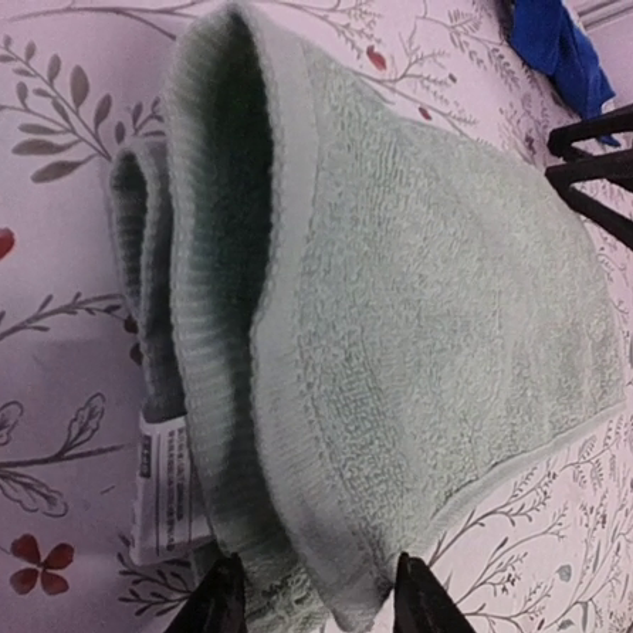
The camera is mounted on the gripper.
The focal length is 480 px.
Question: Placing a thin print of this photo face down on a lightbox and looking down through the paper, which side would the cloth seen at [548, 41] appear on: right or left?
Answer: left

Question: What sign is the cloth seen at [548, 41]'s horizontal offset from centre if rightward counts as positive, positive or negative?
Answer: positive

